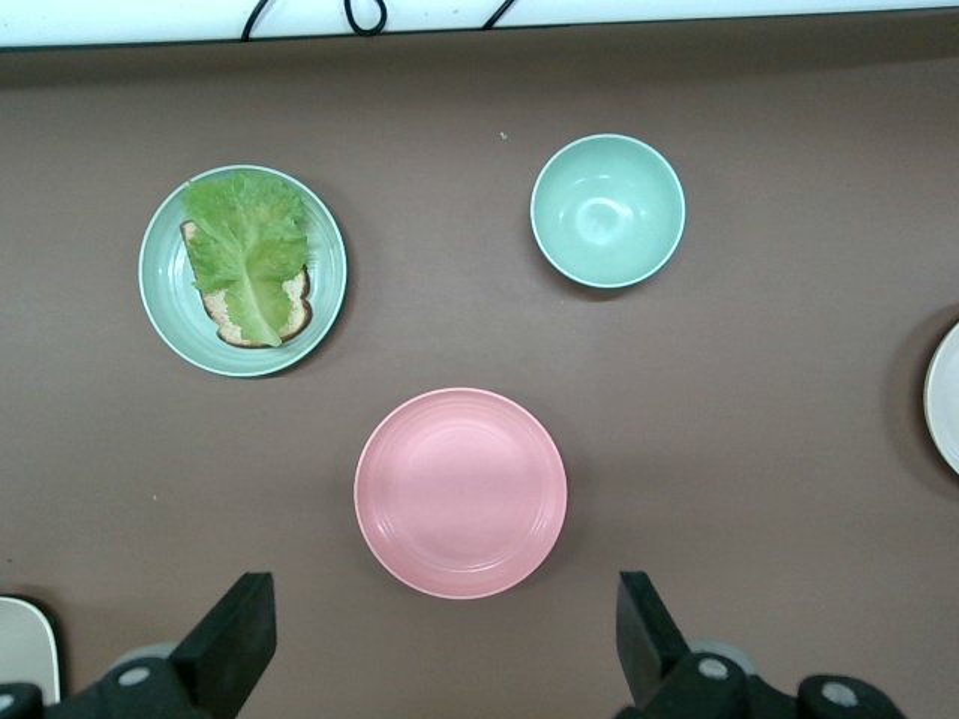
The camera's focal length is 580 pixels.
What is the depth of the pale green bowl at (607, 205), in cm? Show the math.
Real span: about 13.7 cm
Edges: (531, 210), (684, 210)
Span in the image = 684 - 531 = 153 px
Distance = focal length * real span / span in the image = 580 * 13.7 / 153 = 51.9 cm
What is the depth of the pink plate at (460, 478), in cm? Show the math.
Real span: about 19.6 cm
Edges: (460, 388), (460, 598)
Span in the image = 598 - 388 = 210 px
Distance = focal length * real span / span in the image = 580 * 19.6 / 210 = 54.1 cm
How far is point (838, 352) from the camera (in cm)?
55.1
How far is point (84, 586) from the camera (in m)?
0.572
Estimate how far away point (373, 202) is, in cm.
56.5
